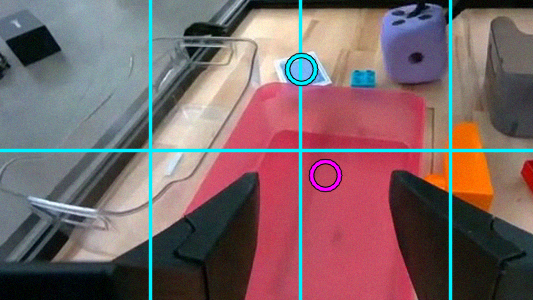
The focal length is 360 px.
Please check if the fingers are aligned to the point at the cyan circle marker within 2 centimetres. no
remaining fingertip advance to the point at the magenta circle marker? about 25.5 centimetres
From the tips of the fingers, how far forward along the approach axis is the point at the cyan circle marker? about 42.0 centimetres
